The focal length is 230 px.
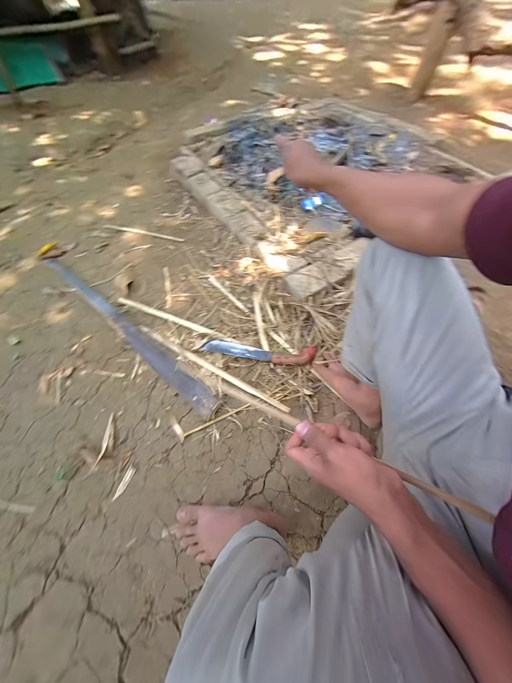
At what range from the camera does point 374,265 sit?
40.4 cm

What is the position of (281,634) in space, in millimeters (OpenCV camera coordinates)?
(18, 203, 161)

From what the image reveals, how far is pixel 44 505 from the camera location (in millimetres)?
578

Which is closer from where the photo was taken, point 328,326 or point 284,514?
point 284,514

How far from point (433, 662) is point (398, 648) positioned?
0.118 ft

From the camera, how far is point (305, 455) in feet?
0.926

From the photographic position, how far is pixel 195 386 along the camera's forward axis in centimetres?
67.7

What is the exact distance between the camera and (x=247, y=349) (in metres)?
0.726

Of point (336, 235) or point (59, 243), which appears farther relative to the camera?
point (59, 243)

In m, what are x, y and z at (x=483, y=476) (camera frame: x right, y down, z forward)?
(0.278, 0.165, 0.283)

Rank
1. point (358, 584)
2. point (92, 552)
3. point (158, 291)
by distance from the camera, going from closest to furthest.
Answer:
point (358, 584) < point (92, 552) < point (158, 291)

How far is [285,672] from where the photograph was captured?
0.142m

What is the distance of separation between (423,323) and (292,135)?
1779 millimetres

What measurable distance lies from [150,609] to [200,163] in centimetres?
183.6

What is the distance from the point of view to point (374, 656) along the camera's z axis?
0.163 meters

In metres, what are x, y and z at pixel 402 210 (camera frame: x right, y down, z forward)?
(0.213, -0.190, 0.336)

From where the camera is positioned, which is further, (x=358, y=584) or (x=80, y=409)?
(x=80, y=409)

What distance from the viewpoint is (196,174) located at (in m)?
1.233

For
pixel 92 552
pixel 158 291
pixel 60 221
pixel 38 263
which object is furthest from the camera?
pixel 60 221

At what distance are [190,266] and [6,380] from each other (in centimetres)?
73.3

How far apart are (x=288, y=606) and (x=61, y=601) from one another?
62.3cm

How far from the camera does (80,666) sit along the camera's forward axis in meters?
0.445
